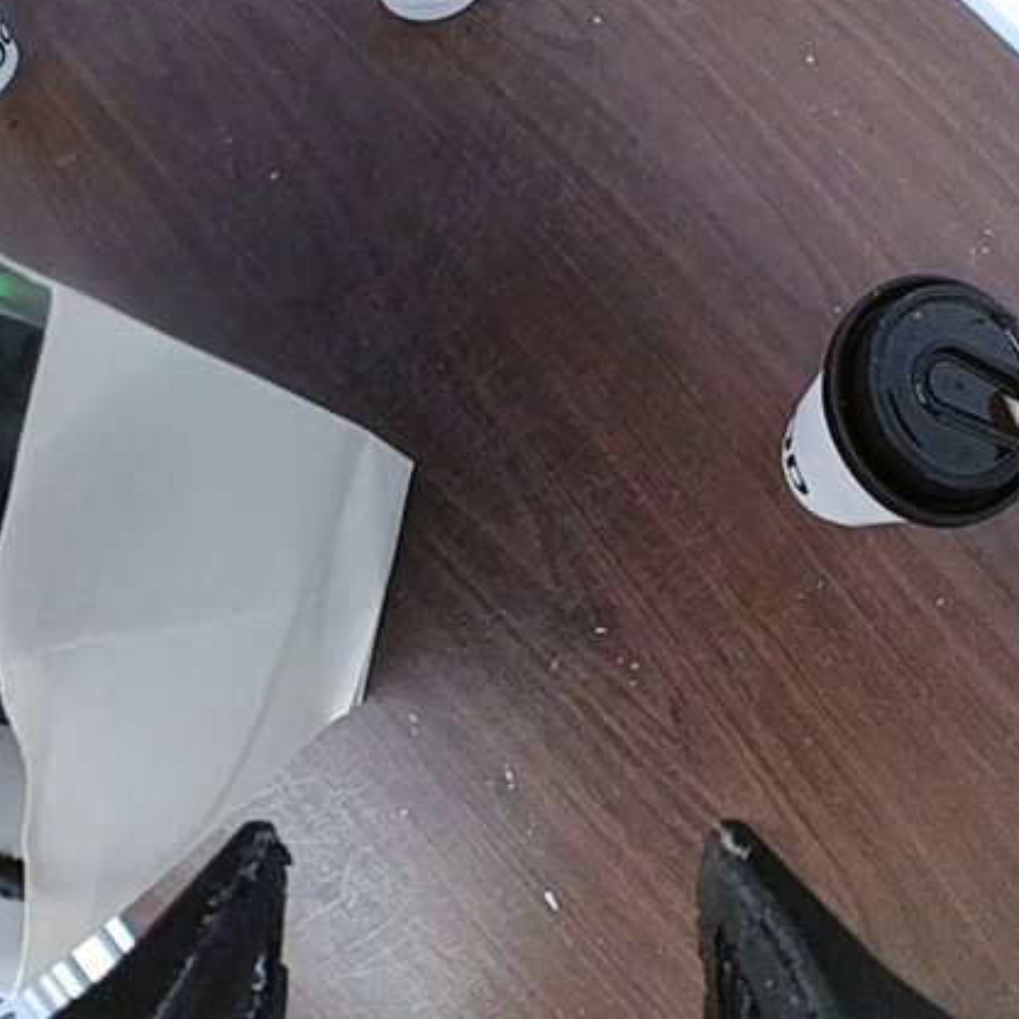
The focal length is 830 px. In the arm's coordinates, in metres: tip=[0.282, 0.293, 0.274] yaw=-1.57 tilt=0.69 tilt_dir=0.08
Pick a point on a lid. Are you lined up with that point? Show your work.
Lid: pixel (937, 377)
Going straight down, the gripper lands at: (535, 719)
Offset right in the image: about 0.140 m
Offset up in the image: about 0.108 m
Image right, in the arm's axes = (cos(yaw), sin(yaw)) = (cos(-1.57), sin(-1.57)) = (0.001, -1.000)
Image up, in the arm's axes = (-sin(yaw), cos(yaw)) = (1.000, 0.001)
Move = offset right * image right + offset up * image up = 0.140 * (0.001, -1.000) + 0.108 * (1.000, 0.001) = (0.108, -0.140) m
Goal = tip + move = (0.282, 0.293) + (0.108, -0.140) = (0.390, 0.153) m
Length of the move = sqrt(0.108^2 + (-0.140)^2) = 0.177 m
Lined up (within 0.02 m)? 0.177 >= 0.02, so no
